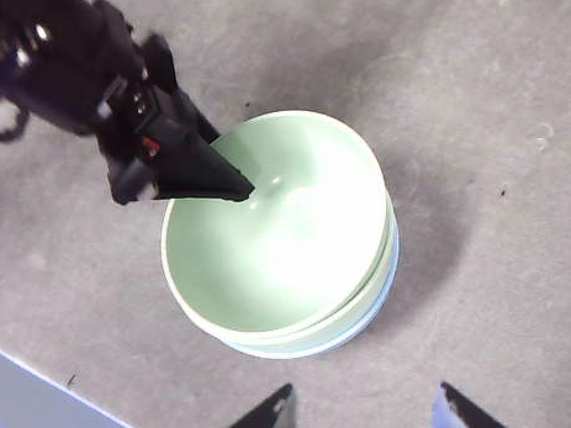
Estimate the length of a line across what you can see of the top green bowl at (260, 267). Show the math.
Actual size ~ 13.8 cm
Opposite edges: (205, 328), (350, 129)
Size in pixels = sqrt((350 - 205)**2 + (328 - 129)**2) = 246 px
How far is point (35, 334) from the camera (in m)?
0.41
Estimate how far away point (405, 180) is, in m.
0.40
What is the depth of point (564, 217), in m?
0.37
